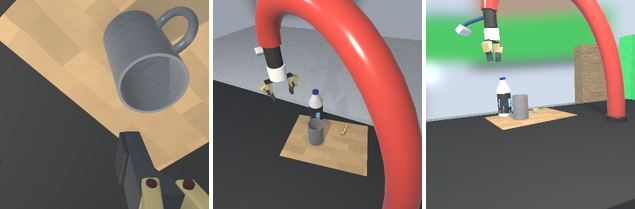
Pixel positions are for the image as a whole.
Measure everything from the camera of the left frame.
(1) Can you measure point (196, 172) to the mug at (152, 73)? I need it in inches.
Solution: About 11 in, straight-line.
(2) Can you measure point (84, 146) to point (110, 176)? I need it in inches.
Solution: About 4 in, straight-line.
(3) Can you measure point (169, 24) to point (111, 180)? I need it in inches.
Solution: About 12 in, straight-line.
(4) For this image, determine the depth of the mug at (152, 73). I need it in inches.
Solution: Somewhere near 16 in.
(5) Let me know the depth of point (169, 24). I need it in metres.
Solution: I'd estimate 0.42 m.
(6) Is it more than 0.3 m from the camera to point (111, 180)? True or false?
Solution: true
